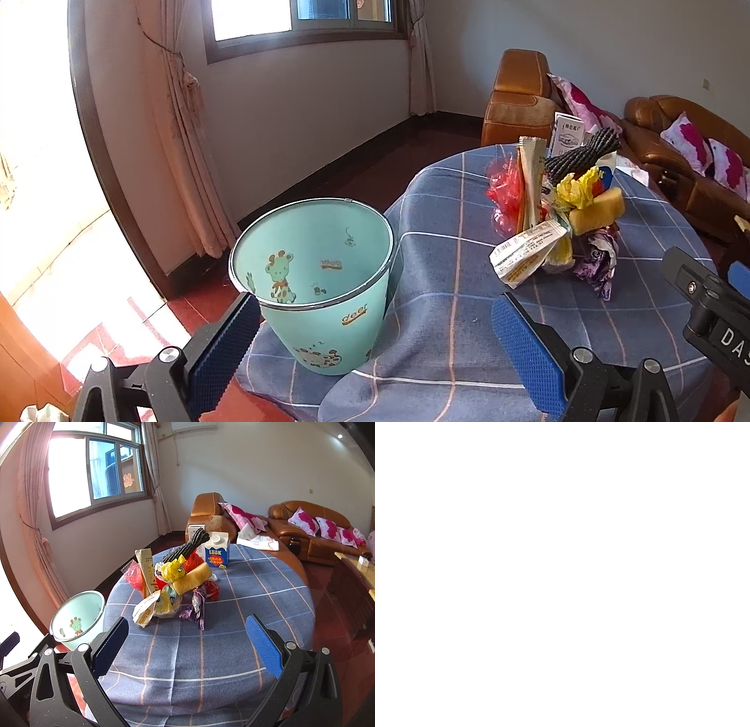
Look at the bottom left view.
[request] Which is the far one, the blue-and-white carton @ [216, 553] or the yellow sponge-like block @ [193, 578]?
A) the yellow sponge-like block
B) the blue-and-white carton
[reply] B) the blue-and-white carton
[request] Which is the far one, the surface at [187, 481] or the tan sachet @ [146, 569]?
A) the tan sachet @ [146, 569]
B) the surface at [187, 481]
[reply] B) the surface at [187, 481]
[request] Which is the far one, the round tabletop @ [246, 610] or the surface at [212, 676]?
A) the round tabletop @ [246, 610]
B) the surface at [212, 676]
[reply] A) the round tabletop @ [246, 610]
